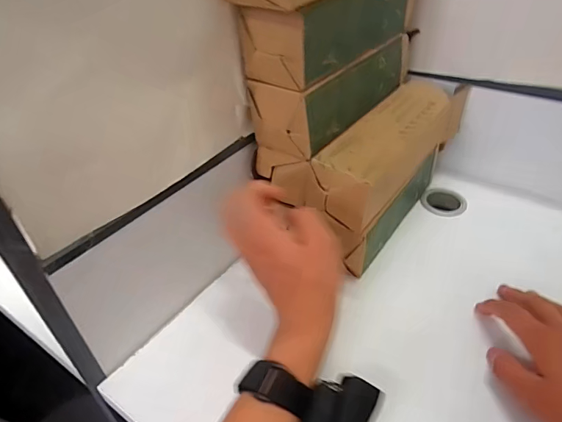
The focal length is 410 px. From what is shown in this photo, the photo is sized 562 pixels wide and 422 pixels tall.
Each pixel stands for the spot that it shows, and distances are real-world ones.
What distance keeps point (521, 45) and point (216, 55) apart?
37.7cm

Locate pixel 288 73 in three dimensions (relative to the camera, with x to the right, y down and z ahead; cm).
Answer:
(0.7, -11.6, 35.0)

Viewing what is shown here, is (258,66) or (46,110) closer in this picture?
(46,110)

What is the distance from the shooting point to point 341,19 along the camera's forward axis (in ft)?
1.192

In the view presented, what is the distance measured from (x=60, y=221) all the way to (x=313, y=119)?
22.4cm

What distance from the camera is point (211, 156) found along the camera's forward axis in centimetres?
38.6

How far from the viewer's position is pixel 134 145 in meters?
0.318

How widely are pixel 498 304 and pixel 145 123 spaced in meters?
0.353

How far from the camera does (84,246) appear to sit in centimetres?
30.7

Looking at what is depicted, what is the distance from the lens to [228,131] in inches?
15.85

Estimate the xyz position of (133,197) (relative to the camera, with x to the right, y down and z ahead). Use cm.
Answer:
(-11.7, -1.1, 33.1)

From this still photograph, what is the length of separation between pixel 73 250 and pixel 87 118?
0.311 feet

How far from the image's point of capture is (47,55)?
251mm

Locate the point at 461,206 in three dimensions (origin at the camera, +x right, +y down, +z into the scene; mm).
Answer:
(242, -5, 540)

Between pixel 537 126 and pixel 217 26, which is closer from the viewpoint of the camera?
pixel 217 26

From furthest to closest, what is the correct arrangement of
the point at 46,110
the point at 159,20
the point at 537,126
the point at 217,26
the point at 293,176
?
the point at 537,126, the point at 293,176, the point at 217,26, the point at 159,20, the point at 46,110

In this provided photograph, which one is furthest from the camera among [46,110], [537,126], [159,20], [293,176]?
[537,126]

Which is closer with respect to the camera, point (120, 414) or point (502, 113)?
point (120, 414)

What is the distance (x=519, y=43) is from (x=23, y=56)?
51.4 cm

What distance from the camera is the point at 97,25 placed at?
0.883 ft

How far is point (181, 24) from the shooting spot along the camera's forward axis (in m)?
0.315

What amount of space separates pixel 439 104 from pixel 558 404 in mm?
329

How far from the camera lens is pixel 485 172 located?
627mm
